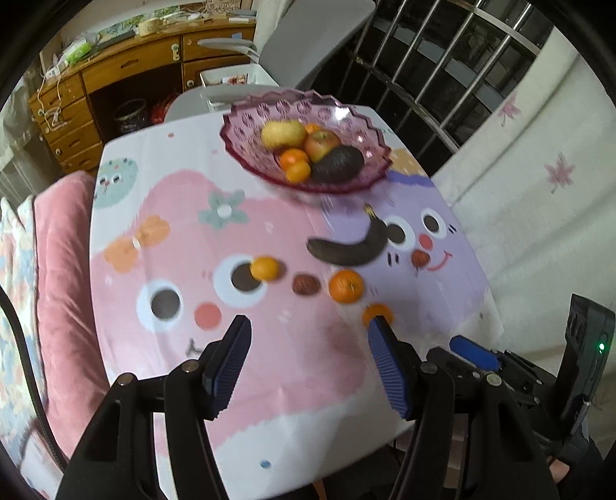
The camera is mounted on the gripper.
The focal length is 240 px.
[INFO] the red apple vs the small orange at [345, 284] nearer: small orange
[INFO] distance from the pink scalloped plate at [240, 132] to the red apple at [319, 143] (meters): 0.13
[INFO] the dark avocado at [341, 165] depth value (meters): 0.31
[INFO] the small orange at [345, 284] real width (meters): 0.04
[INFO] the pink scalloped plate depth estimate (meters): 0.33
